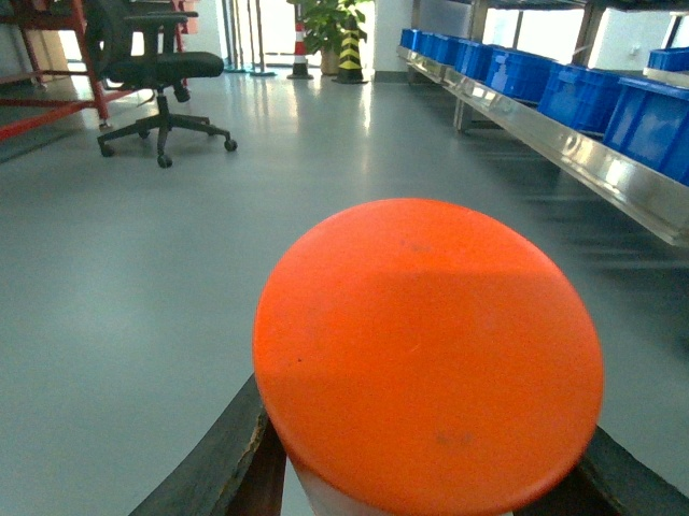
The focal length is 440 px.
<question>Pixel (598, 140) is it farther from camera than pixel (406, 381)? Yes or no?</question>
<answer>yes</answer>
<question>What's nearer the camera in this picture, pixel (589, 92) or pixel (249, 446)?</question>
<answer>pixel (249, 446)</answer>
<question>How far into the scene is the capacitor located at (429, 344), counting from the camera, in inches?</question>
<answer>2.4</answer>
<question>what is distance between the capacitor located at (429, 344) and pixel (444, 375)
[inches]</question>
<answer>0.2</answer>
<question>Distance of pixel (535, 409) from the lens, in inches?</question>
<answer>2.4</answer>
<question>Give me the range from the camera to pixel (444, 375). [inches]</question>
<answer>2.4</answer>
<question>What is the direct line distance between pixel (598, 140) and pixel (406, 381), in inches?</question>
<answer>51.5</answer>
